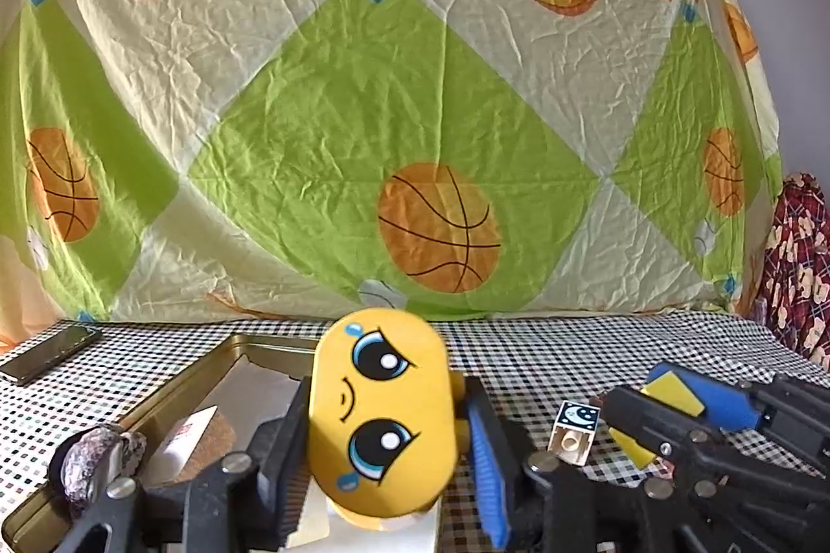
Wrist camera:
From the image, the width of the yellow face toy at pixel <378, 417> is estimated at 38 millimeters.
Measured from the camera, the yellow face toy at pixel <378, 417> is 97 millimeters away.
